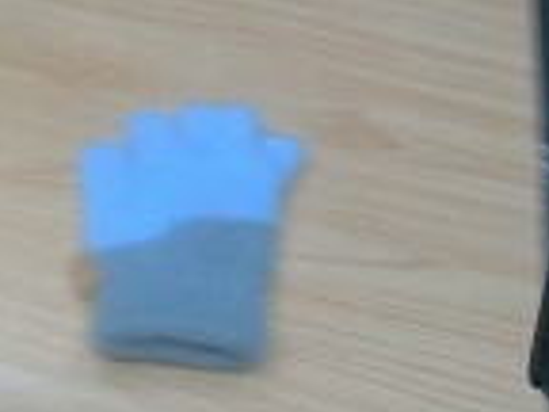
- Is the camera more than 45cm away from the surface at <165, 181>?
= no
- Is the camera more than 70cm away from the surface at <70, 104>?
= no
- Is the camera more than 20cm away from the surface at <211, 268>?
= yes
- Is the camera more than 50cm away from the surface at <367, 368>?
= no
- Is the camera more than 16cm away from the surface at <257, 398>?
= yes
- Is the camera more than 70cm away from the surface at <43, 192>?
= no
